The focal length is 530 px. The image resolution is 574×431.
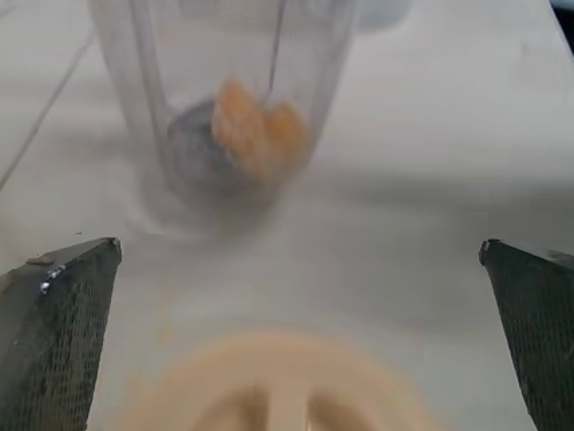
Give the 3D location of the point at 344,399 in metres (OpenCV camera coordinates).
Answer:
(0.023, 0.075, 0.216)

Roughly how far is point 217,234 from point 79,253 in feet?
0.669

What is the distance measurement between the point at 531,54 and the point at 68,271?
461 mm

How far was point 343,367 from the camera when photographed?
0.231 meters

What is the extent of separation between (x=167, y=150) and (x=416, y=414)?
0.157m

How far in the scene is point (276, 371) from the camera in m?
0.223

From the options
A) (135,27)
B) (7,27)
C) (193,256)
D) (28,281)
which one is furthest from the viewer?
(7,27)

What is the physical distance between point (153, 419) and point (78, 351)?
0.140 meters

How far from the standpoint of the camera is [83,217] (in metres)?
0.286

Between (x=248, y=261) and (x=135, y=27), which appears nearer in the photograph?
(x=135, y=27)

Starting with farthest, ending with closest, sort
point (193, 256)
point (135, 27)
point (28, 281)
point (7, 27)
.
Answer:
point (7, 27) > point (193, 256) > point (135, 27) > point (28, 281)

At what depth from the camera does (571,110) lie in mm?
398

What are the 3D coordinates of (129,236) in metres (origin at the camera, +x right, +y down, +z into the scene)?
(-0.085, 0.011, 0.281)

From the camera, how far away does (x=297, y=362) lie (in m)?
0.229

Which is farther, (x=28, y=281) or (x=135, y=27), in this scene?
(x=135, y=27)

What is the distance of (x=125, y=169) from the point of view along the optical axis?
0.312 meters

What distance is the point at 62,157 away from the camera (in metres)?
0.313

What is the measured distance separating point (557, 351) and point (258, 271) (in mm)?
203

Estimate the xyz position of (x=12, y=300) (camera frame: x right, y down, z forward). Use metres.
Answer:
(-0.035, 0.011, 0.065)

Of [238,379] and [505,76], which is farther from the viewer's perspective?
[505,76]

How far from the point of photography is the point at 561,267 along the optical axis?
0.080 meters

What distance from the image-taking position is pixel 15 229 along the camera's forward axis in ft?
0.905

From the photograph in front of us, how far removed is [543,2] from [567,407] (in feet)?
1.752
